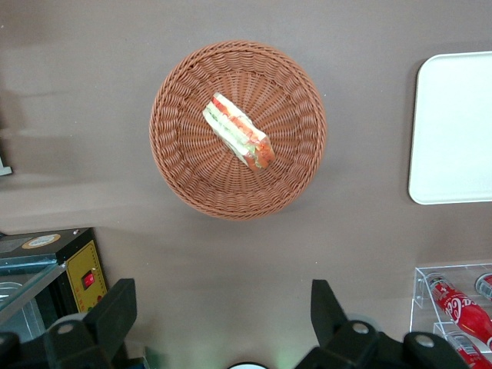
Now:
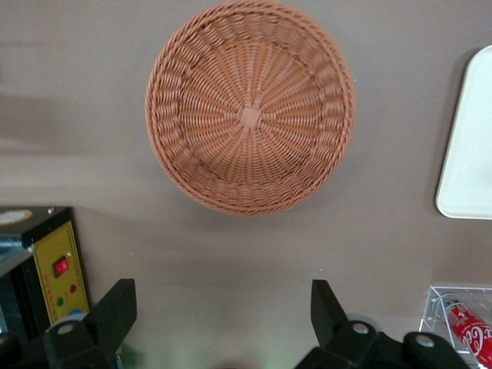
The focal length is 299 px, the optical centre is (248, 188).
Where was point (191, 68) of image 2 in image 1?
[185, 100]
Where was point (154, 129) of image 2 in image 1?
[159, 154]
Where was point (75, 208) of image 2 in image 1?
[96, 228]
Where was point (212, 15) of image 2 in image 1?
[198, 57]
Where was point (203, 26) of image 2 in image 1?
[191, 66]
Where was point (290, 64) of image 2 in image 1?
[267, 88]
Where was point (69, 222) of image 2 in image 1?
[92, 241]
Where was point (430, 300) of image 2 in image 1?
[417, 281]
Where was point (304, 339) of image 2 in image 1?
[309, 329]
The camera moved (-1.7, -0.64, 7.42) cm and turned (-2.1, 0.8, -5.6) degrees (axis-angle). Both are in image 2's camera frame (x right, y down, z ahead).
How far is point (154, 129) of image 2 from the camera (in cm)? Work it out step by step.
In image 1: (159, 154)
Lens distortion: small
Corrected for the turn = (159, 154) rotated by (2.1, -0.8, 5.6) degrees = (158, 134)
Disparity in y = 134 - 129 = 5 px, too small to triangulate
Depth by eye ≈ 42.5 cm
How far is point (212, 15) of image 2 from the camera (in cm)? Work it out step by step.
In image 1: (198, 57)
Lens distortion: small
Corrected for the turn = (198, 57) rotated by (2.1, -0.8, 5.6) degrees = (207, 39)
Disparity in y = 39 - 15 = 24 px
Pixels from centre = 39 - 188 = -149 px
Depth = (focal length × move down - pixels from centre × move ahead) / disparity = (299 × (-0.64) - (-149) × 7.42) / 24 = (-191.36 - (-1105.58)) / 24 = 914.22 / 24 = 38.1 cm
